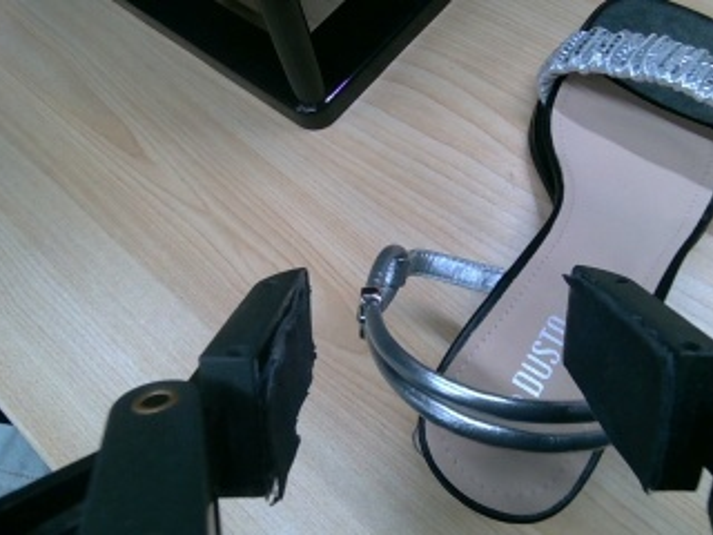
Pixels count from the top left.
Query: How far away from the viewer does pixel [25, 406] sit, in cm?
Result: Estimated at 21.8 centimeters.
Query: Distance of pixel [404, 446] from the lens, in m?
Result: Pixel [404, 446] sits about 0.185 meters away.
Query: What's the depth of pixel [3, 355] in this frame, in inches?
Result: Somewhere near 9.0 inches.
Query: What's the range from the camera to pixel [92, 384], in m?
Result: Roughly 0.217 meters from the viewpoint.
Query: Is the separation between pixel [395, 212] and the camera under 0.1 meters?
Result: no
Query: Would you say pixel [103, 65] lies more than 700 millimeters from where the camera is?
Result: no
